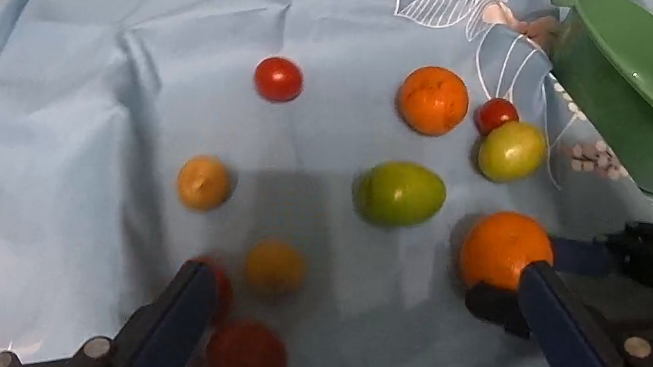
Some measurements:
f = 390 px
Measured across, the red tomato at pixel (276,77) comes to 2.9 cm.
From where the picture was taken, the red tomato at pixel (276,77) is about 22.0 cm away.
Seen from the camera, the blue flowered cloth lies at a depth of 15.5 cm.
